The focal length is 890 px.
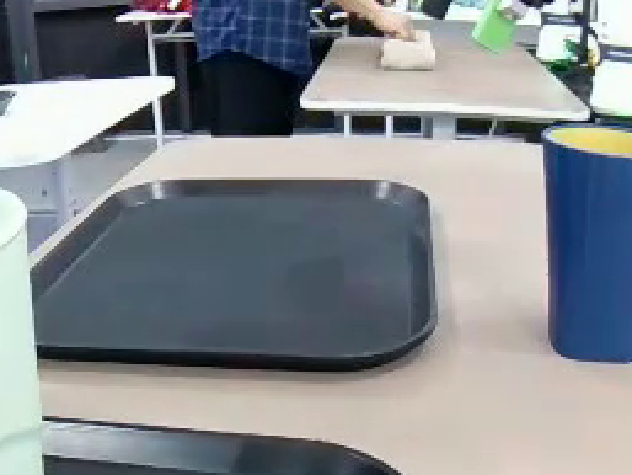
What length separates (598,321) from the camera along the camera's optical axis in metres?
0.47

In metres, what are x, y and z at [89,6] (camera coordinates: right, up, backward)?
(-1.217, 1.319, -4.785)

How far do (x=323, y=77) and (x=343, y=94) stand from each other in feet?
0.69

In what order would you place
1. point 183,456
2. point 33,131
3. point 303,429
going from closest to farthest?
point 183,456
point 303,429
point 33,131

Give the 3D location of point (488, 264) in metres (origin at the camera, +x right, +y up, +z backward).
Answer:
(0.121, -0.017, -0.617)

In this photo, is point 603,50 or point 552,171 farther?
point 603,50

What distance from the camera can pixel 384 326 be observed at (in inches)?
19.82

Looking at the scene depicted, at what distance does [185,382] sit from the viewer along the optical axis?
1.459ft

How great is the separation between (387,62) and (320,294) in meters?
1.67

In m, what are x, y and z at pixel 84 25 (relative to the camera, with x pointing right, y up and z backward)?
(-1.255, 1.214, -4.818)

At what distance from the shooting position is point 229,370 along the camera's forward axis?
45.8cm

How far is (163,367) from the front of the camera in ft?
1.51

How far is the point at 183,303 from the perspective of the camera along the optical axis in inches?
21.12

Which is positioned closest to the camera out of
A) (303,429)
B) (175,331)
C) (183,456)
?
(183,456)

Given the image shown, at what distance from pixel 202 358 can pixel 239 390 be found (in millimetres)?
33

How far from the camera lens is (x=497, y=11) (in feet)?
1.85

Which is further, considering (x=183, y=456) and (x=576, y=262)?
(x=576, y=262)

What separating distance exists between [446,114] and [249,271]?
1.32 metres

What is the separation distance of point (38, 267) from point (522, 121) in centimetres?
136.8

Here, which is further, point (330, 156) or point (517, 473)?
point (330, 156)

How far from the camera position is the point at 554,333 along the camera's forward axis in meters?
0.49

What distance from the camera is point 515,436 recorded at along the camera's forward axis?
39.8 centimetres

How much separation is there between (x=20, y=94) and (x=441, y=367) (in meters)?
1.19
